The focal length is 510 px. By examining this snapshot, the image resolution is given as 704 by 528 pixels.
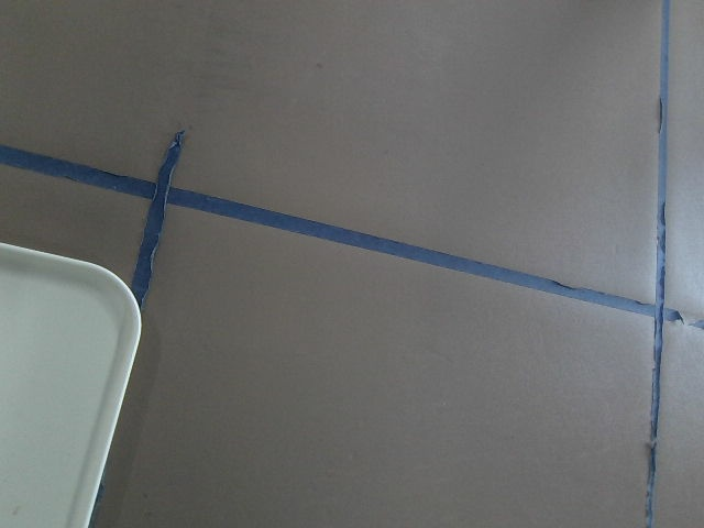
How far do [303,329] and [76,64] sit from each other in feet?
0.654

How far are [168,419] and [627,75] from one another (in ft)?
1.515

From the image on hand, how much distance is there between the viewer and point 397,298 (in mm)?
343

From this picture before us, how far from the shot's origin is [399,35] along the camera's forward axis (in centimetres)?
36.9

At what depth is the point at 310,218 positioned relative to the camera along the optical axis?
32.7 centimetres

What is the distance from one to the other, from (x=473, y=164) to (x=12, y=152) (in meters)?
0.291

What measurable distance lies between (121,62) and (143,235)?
10.3cm

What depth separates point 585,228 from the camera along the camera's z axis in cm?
41.2

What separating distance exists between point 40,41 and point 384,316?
0.256 meters

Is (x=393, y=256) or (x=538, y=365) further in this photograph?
(x=538, y=365)

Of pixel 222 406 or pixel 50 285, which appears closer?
pixel 50 285

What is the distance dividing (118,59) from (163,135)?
5.0 cm

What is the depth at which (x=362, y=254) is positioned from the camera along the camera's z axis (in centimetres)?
33.7

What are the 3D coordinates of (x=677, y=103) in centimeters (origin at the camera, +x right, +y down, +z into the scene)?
(30.2, -15.2, 47.4)

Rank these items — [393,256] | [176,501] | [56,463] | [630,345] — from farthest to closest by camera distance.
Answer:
1. [630,345]
2. [393,256]
3. [176,501]
4. [56,463]

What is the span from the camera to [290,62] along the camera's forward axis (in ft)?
1.100

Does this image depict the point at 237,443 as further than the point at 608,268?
No

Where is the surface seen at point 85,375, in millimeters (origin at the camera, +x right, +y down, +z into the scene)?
(-139, 57, 266)

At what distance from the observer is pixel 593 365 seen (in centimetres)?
39.8

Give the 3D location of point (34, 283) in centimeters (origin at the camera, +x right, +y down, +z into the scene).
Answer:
(-16.4, 0.8, 26.3)

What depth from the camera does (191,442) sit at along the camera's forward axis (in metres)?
0.285

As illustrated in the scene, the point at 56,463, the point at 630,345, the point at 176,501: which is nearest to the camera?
the point at 56,463

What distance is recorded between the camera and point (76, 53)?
11.31 inches
